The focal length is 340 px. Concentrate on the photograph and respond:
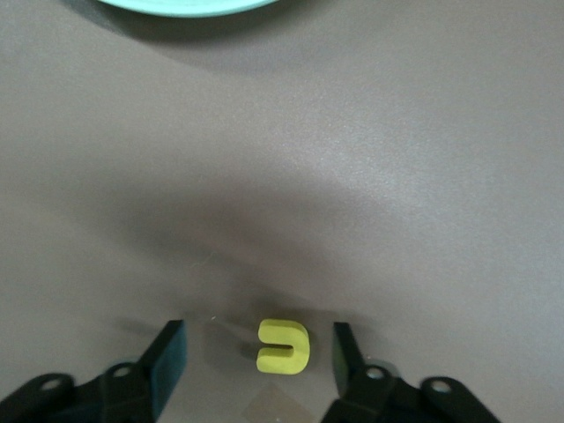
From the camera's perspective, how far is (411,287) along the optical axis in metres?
0.16

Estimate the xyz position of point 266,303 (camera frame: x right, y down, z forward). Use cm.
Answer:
(-0.8, 4.4, 16.4)

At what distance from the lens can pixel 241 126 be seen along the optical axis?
0.517ft

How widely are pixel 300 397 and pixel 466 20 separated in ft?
0.63

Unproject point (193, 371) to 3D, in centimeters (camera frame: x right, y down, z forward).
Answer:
(-4.5, 7.9, 16.8)

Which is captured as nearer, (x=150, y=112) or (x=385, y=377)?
(x=385, y=377)

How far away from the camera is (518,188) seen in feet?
0.51

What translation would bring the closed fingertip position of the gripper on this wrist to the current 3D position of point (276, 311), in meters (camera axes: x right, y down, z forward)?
(0.007, -0.012, 0.001)

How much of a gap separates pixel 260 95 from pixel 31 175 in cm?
11.6

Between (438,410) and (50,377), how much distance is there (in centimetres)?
11.7

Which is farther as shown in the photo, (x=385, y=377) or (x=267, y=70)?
(x=267, y=70)

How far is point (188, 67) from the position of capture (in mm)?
156

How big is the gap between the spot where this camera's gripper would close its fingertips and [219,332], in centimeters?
2.1

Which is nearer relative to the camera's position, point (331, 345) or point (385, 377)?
point (385, 377)

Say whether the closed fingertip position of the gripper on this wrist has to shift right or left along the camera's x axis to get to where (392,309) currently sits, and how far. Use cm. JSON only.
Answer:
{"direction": "right", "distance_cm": 6.3}

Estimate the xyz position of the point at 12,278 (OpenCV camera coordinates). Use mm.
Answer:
(-133, 32, 166)

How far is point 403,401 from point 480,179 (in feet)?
0.35

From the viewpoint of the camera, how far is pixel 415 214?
159mm

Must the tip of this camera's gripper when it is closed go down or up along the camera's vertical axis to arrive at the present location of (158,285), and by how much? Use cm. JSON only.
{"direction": "up", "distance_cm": 2.5}

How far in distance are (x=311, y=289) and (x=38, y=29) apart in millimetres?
175

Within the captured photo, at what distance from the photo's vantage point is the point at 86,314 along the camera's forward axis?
167 millimetres

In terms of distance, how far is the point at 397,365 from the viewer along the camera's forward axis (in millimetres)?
165

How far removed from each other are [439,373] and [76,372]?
18.0 cm

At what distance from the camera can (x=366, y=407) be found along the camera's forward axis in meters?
0.09

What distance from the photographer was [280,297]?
164 millimetres
